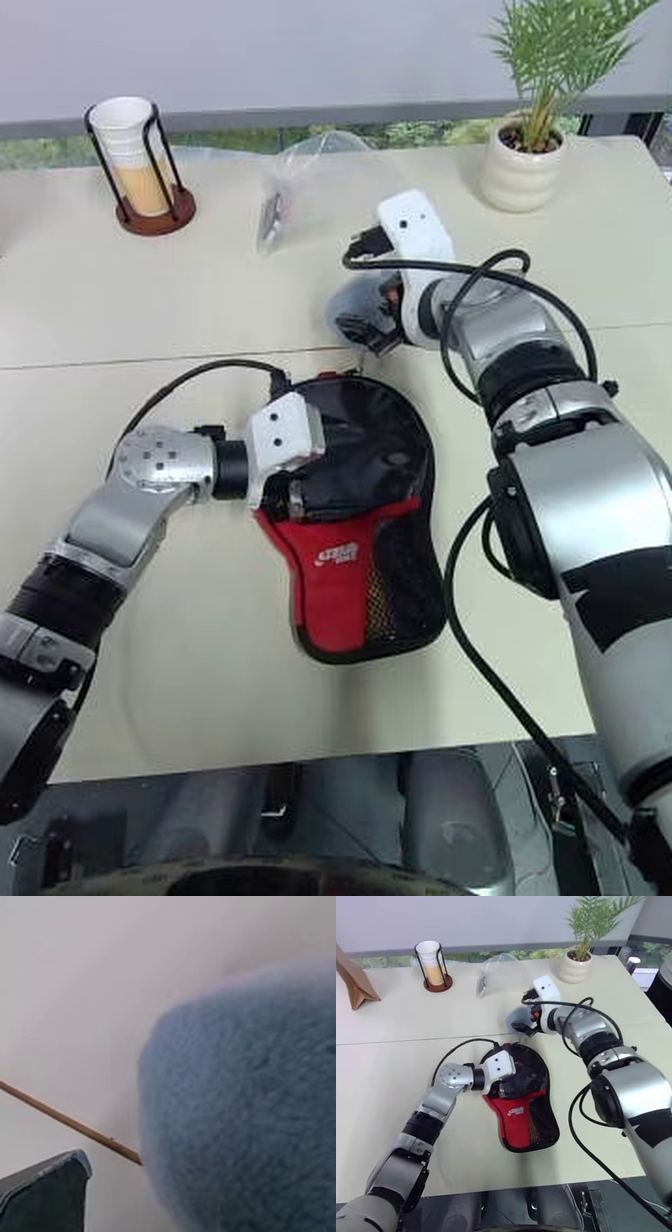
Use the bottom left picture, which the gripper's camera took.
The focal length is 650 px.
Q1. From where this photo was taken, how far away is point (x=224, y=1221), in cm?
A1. 9.9 centimeters.

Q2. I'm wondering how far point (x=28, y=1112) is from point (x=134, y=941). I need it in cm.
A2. 6.6 centimeters.

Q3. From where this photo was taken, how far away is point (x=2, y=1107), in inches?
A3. 7.2 inches.

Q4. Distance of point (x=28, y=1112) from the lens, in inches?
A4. 7.1 inches.

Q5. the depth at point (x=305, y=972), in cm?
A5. 10.8 centimeters.

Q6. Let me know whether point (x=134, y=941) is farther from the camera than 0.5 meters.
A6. No.

